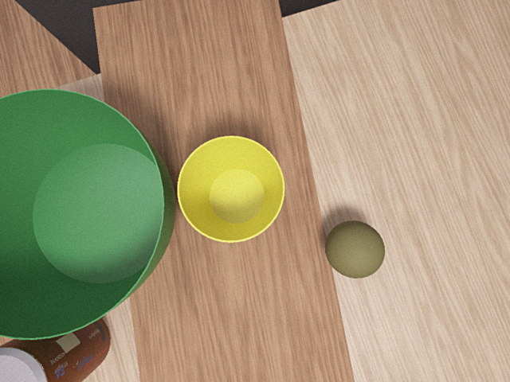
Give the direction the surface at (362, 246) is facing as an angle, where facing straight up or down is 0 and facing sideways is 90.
11 deg

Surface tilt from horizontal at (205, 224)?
81 deg

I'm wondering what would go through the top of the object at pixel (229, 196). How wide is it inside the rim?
4 inches

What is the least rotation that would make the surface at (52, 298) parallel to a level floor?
74 deg

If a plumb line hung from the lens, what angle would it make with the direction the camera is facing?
6 deg

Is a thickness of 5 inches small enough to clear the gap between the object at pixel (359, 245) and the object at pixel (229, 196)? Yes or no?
no

